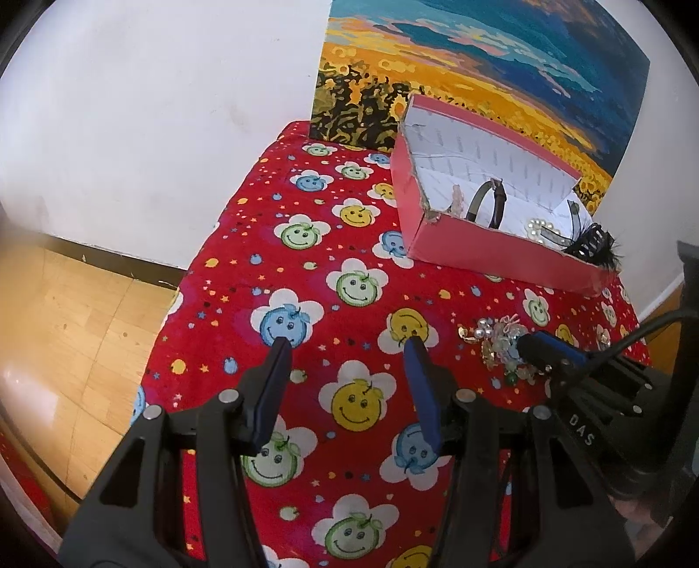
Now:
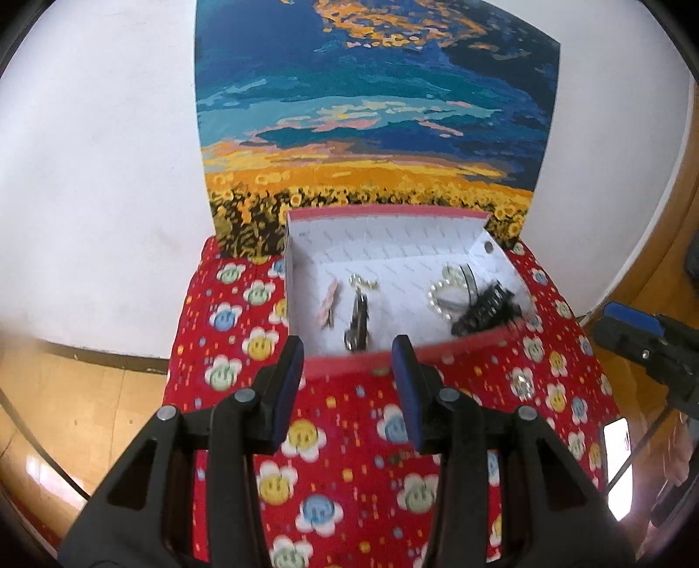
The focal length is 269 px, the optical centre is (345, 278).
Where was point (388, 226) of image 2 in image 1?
[497, 149]
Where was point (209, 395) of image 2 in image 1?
[278, 251]
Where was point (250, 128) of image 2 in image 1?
[387, 15]
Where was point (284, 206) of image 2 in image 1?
[400, 98]
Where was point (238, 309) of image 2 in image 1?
[329, 178]
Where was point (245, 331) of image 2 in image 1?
[338, 198]
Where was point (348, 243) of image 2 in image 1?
[456, 154]
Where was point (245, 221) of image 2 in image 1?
[352, 101]
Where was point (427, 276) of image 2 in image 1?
[522, 214]
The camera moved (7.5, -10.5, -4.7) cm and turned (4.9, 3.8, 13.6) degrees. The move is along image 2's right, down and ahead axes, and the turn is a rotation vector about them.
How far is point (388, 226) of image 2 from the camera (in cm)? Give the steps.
In image 1: (497, 149)
Lens distortion: too large to triangulate
Estimated depth ≈ 33.5 cm
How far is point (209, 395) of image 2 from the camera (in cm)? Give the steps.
In image 1: (278, 251)
Lens distortion: too large to triangulate
Estimated depth ≈ 22.2 cm
